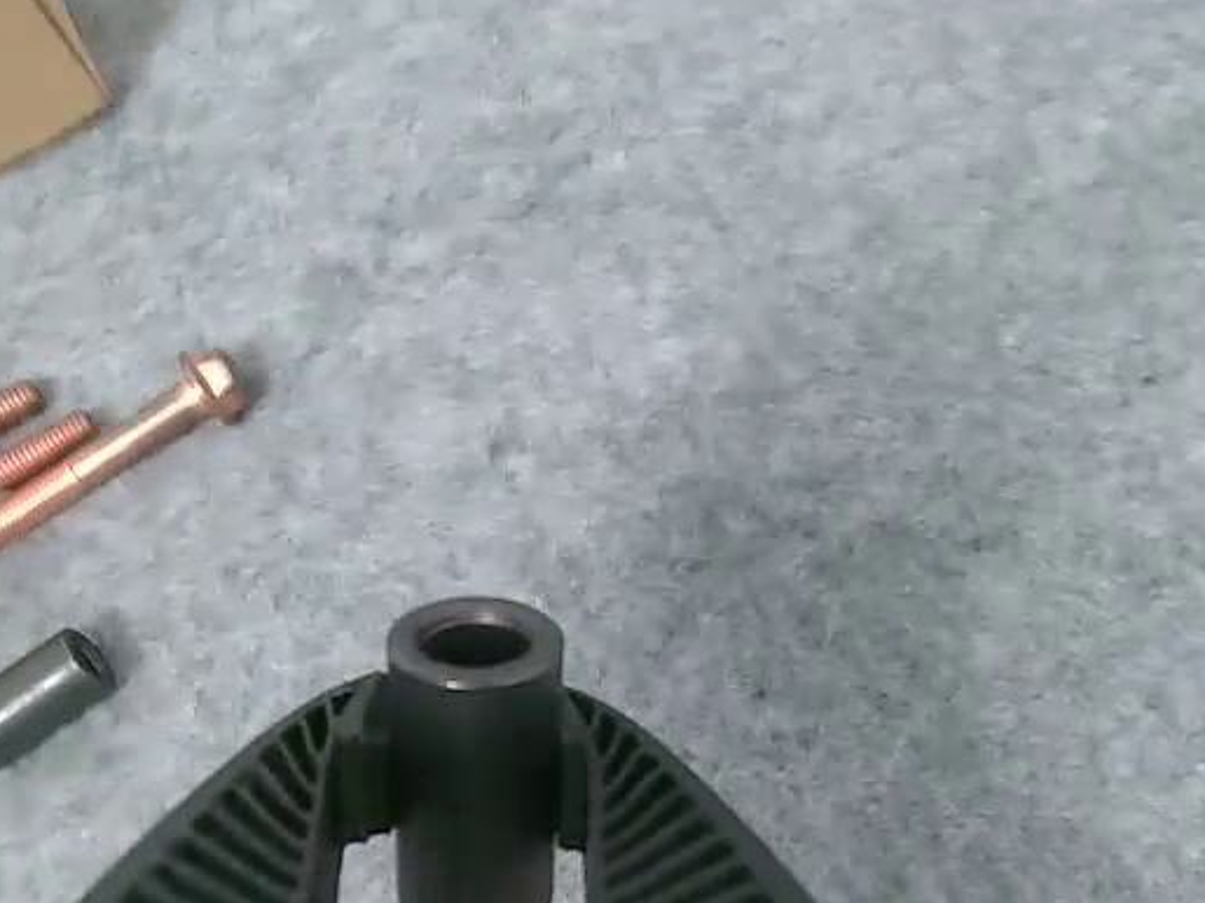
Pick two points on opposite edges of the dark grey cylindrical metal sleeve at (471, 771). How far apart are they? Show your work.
True size ≈ 1.9 cm
Edge pixels: (389, 771), (562, 771)
Apparent size = 562 - 389 = 173 px
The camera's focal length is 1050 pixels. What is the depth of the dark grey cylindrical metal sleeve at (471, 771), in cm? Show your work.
Distance from the camera = focal length · true size / apparent size = 1050 · 1.9 / 173 = 11.5 cm
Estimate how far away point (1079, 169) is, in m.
0.257
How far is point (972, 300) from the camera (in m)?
0.249
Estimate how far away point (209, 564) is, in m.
0.251
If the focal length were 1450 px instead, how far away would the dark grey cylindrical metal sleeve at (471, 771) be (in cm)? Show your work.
Distance from the camera = focal length · true size / apparent size = 1450 · 1.9 / 173 = 15.9 cm
